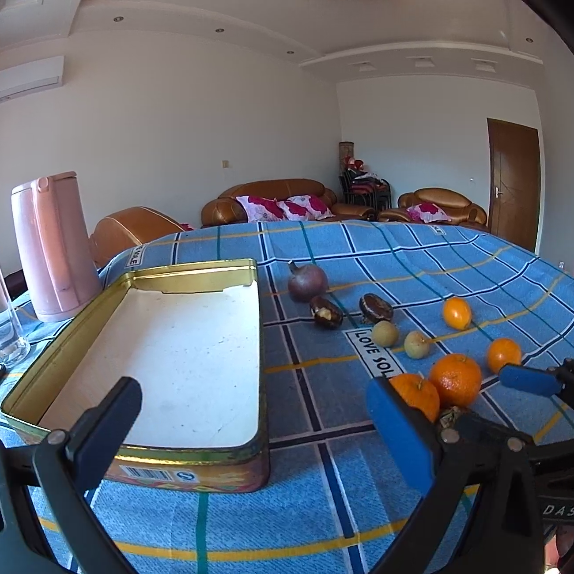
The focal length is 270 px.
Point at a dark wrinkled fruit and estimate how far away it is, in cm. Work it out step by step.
Location: (327, 315)
Edges: (309, 303), (340, 324)
Size in the image = √((340 − 309)² + (324 − 303)²) = 37 px
True size ≈ 4.0 cm
Depth = focal length × true size / size in the image = 270 × 4.0 / 37 = 29.2 cm
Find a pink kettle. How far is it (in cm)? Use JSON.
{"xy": [50, 226], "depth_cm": 26.5}
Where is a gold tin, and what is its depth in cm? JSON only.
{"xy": [234, 469], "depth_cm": 11.6}
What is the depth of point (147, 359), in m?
0.251
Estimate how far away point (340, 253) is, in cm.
44.0
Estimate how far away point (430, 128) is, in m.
2.766
